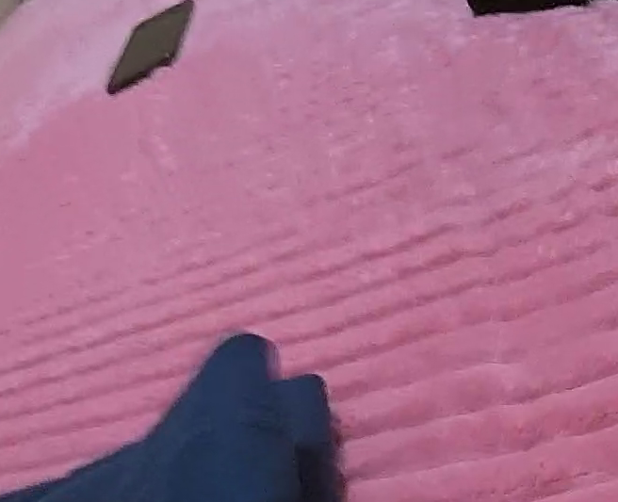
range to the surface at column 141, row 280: 0.360m
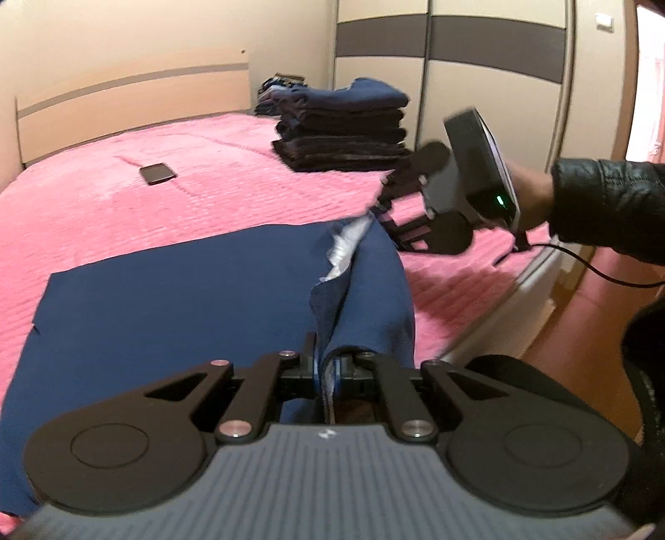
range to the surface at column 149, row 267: 0.331m
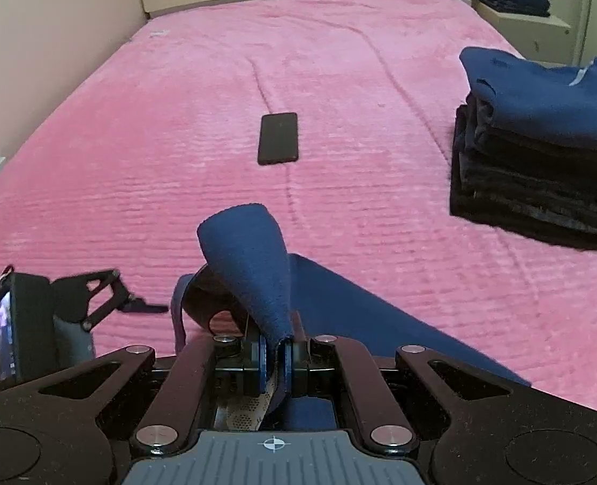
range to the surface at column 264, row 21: 1.293m
